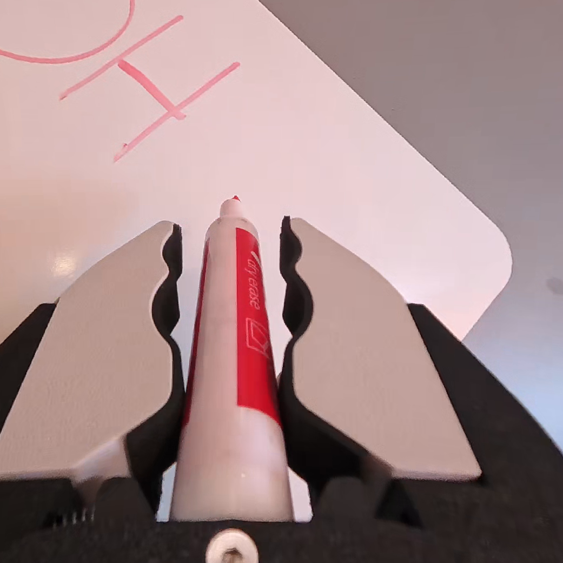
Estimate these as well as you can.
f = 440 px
The camera sees the point at (x=378, y=177) at a depth of 8.5 inches.
The point at (x=378, y=177) and the point at (x=424, y=506) sit about 6.9 inches from each other.
Between the point at (x=325, y=45) and the point at (x=146, y=117), the one more in the foreground is the point at (x=146, y=117).
The estimated depth of the point at (x=424, y=506) from the camera is 2.5 inches.
The z-distance from the camera to the point at (x=311, y=126) is 8.4 inches.
The camera depth at the point at (x=439, y=24) is 9.7 inches.
